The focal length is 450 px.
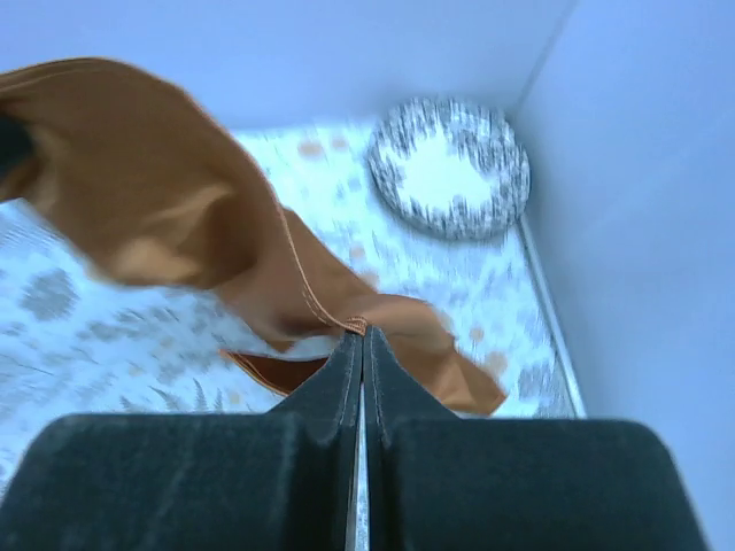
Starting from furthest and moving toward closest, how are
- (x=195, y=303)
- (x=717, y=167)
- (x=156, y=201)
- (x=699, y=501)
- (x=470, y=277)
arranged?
(x=470, y=277) > (x=195, y=303) > (x=699, y=501) > (x=717, y=167) > (x=156, y=201)

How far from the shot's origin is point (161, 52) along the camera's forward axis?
0.497 m

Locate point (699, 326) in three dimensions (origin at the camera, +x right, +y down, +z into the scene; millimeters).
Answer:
(288, 40, 387)

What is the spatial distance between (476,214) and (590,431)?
0.575 m

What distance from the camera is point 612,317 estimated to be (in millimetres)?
490

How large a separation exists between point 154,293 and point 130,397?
0.378 ft

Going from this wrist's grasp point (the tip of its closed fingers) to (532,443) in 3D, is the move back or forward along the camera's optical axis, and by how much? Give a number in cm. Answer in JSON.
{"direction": "back", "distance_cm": 11.7}

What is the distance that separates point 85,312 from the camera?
48.6 cm

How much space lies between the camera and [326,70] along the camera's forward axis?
0.557 metres

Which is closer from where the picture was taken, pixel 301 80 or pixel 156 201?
pixel 156 201

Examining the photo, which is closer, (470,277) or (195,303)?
(195,303)

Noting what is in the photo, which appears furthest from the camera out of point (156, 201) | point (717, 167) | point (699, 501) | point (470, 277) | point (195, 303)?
point (470, 277)

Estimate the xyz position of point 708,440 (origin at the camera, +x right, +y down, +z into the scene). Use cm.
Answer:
(29.5, 13.9, 38.7)

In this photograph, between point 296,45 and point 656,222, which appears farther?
point 296,45

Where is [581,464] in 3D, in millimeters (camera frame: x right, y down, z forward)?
(15, 13, 31)

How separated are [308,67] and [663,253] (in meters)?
0.441

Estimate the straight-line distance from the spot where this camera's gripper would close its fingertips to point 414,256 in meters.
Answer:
0.420

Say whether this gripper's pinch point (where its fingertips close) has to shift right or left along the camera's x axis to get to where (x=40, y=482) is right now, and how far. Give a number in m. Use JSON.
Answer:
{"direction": "left", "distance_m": 0.021}

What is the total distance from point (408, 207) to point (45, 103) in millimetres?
413

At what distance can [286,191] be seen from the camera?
1.892 feet

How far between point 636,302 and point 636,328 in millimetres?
27

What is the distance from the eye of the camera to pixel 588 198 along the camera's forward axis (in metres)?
0.516

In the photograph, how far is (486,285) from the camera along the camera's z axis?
0.559m

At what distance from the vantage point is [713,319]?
37.5cm

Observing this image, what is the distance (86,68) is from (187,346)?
0.336m

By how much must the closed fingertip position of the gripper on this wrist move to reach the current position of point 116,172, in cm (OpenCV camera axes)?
(-13.8, -7.9, 9.9)

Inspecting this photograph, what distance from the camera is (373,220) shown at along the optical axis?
1.885 ft
